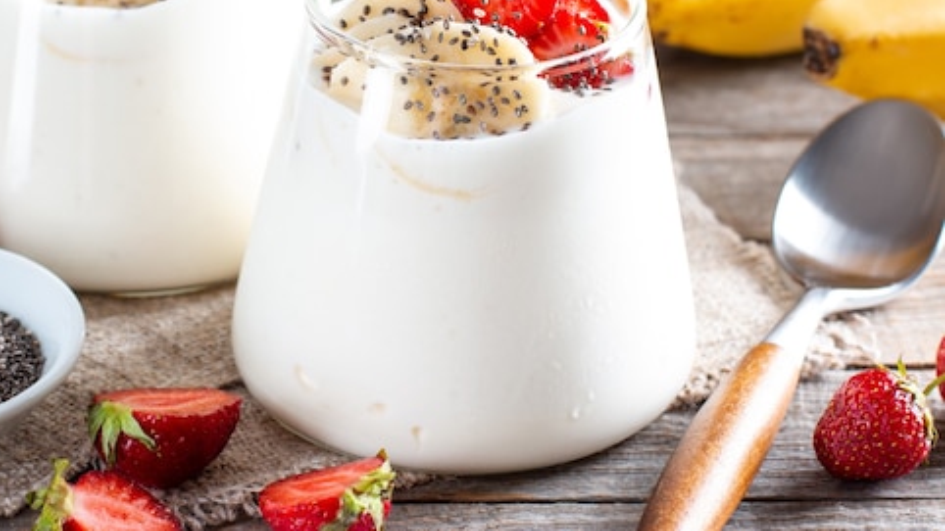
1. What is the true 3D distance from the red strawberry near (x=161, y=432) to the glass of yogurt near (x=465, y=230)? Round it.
3 inches
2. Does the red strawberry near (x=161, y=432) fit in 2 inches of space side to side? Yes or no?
Yes
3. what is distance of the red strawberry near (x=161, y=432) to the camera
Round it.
19 inches
